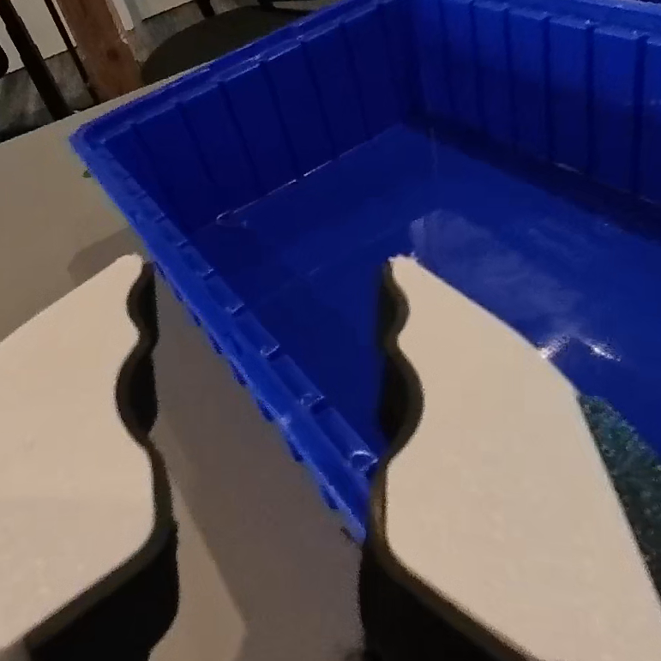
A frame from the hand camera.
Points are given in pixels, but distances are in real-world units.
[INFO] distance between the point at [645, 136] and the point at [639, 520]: 34.8 cm
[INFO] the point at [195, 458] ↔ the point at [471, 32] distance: 32.0 cm
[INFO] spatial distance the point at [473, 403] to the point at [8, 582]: 6.0 cm
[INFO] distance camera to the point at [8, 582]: 6.6 cm
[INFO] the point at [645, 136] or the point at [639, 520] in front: the point at [639, 520]
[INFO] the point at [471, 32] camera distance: 45.1 cm
